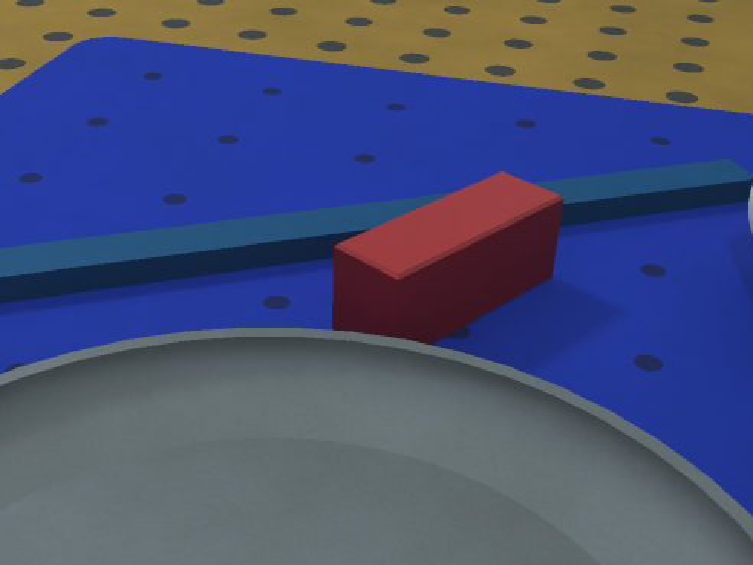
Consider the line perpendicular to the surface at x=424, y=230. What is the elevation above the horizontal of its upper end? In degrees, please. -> 90°
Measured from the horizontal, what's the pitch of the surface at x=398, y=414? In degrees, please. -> 24°
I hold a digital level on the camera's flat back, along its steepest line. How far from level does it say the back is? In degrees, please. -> 60°
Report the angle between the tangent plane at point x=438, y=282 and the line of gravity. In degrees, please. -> 0°
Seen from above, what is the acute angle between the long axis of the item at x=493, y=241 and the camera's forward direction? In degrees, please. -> 43°
